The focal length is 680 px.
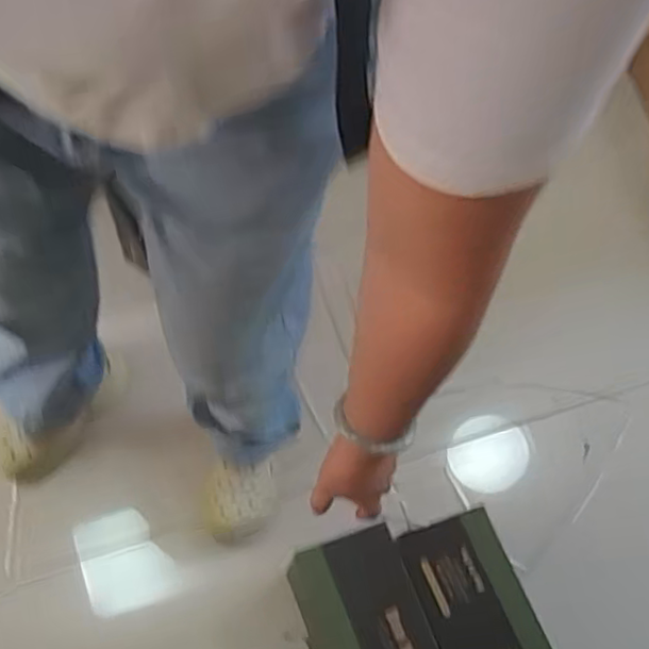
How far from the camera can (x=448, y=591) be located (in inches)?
33.46

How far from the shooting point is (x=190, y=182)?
57.4 centimetres

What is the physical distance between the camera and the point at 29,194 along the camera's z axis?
0.63 metres

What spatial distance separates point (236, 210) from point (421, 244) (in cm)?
23.0

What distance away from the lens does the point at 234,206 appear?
0.57 m

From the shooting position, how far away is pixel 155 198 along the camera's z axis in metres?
0.61

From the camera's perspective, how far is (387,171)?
372 mm

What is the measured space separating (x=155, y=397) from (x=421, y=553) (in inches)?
21.51

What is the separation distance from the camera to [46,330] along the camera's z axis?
75.0 cm

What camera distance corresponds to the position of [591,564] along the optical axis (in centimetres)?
161.6

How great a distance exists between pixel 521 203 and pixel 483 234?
22 mm

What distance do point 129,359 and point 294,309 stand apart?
47.0cm

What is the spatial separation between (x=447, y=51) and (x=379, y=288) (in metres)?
0.17

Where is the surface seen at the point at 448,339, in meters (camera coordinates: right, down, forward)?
(0.072, 0.014, 0.424)

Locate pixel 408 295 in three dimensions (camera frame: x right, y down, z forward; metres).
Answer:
(0.045, -0.012, 0.411)

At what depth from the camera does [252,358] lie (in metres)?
0.74

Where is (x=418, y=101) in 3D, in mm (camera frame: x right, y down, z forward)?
(33, -80, 291)
